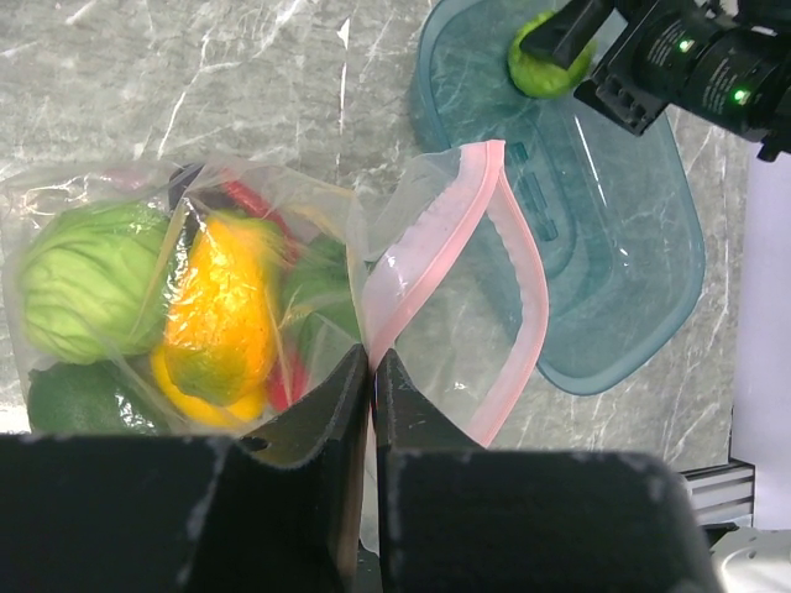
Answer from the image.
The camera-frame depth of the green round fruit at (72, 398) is 27 cm.
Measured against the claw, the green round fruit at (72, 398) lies left.
